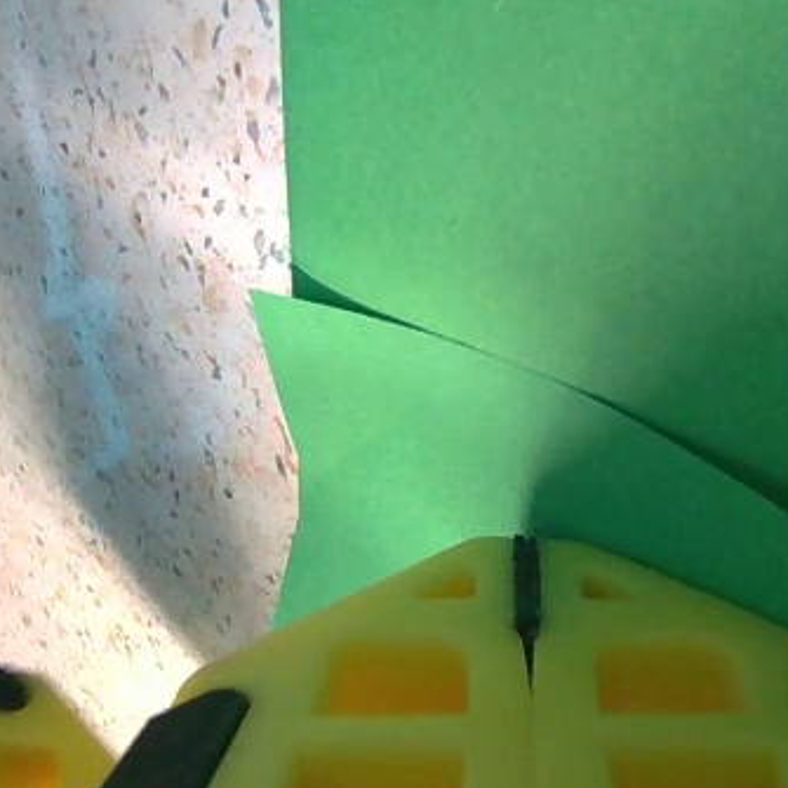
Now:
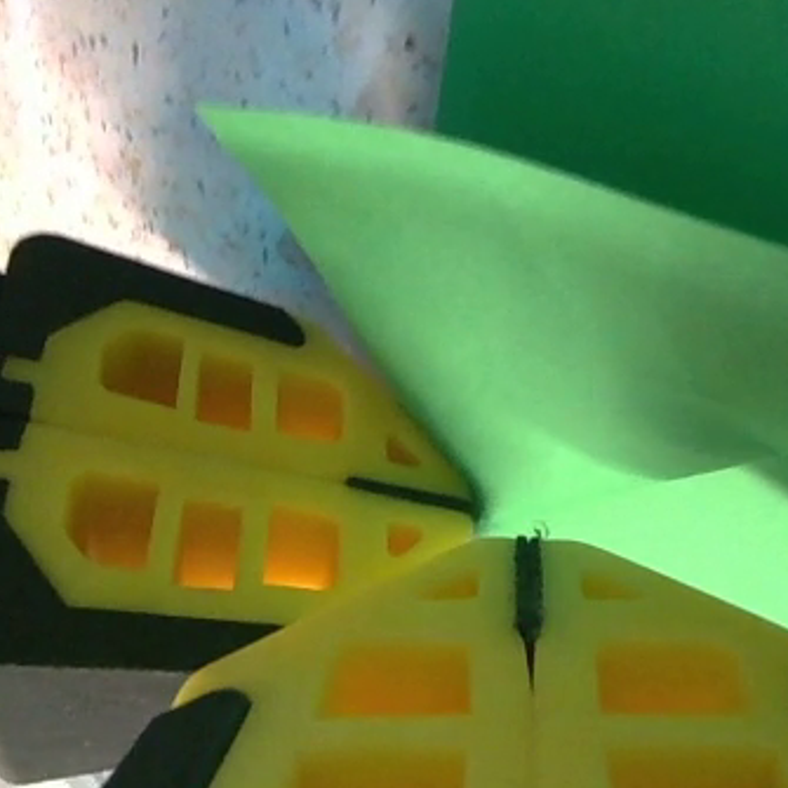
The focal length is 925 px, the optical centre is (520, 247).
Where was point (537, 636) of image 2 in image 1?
on the gripper
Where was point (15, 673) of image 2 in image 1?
out of view
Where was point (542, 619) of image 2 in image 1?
on the gripper
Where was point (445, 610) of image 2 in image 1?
on the gripper
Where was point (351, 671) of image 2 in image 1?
on the gripper
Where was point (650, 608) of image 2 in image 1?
on the gripper
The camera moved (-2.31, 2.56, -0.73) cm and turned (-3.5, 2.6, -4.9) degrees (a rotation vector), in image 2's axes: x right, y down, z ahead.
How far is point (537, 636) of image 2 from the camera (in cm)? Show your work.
In image 1: it moves with the camera, so can't triangulate
Depth ≈ 7.0 cm
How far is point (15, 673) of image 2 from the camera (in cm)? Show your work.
In image 1: out of view, so can't triangulate
Depth ≈ 8.9 cm
